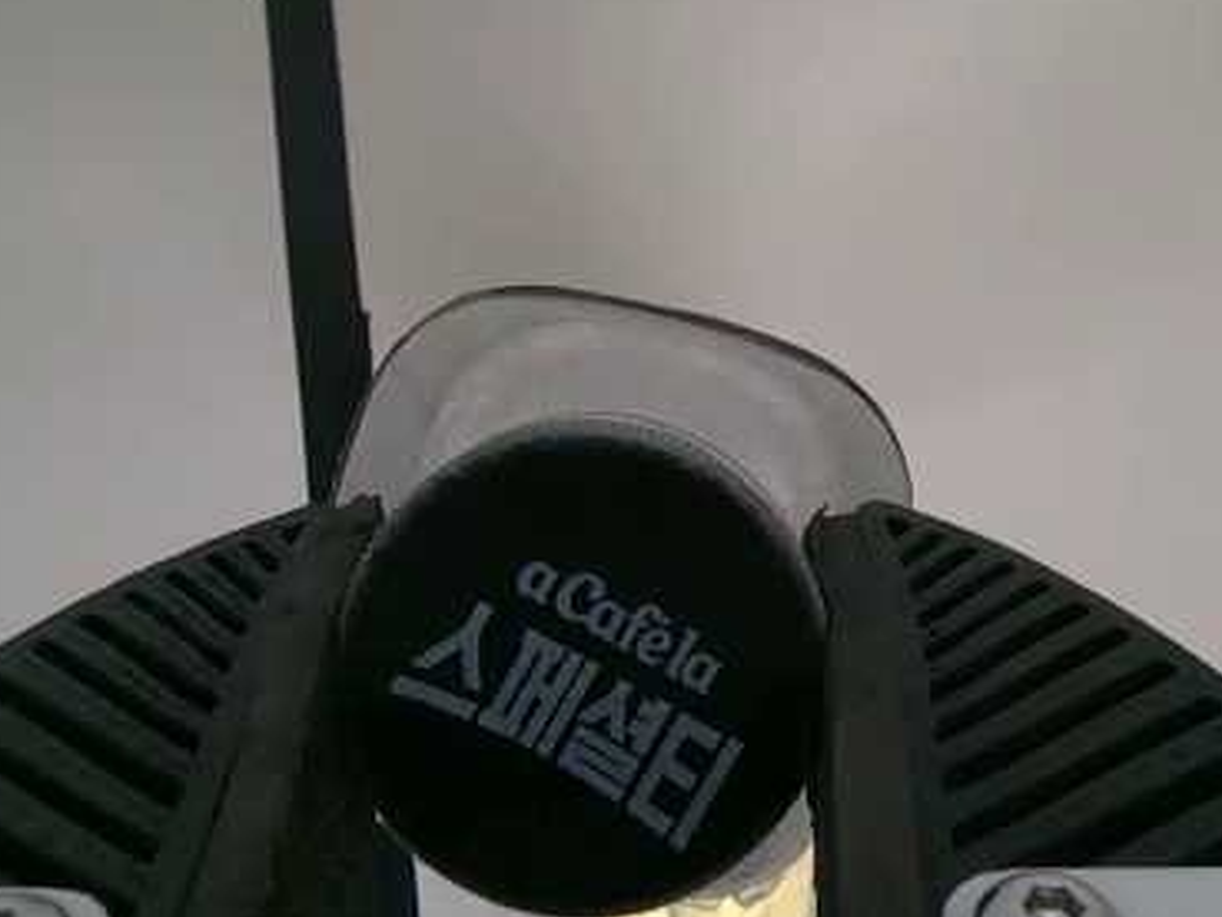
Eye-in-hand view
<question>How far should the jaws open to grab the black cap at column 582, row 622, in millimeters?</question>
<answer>36 mm</answer>
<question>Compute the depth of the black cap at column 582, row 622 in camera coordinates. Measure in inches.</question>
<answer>3.9 in</answer>
